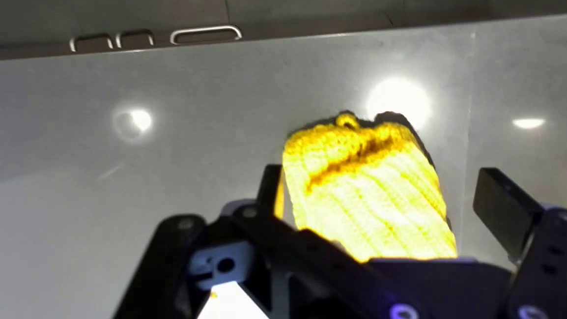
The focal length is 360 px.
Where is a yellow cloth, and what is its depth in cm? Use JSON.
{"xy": [361, 174], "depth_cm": 35.0}
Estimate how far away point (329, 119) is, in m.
0.388
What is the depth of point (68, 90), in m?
0.431
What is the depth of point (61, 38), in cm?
145.3
